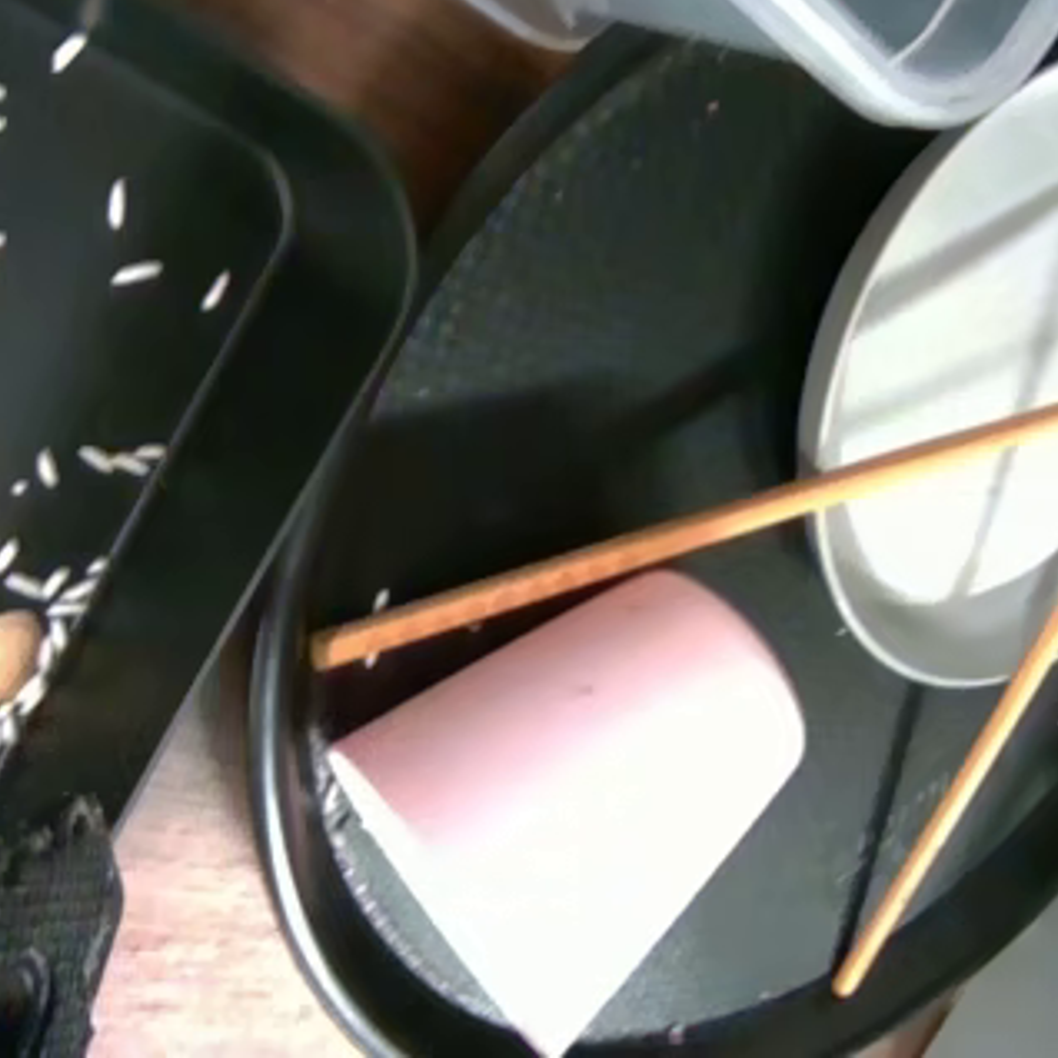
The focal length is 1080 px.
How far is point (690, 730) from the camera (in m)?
0.22
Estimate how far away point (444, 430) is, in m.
0.23
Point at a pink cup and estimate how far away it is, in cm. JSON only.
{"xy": [560, 786], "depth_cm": 20.5}
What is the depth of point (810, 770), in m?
0.34
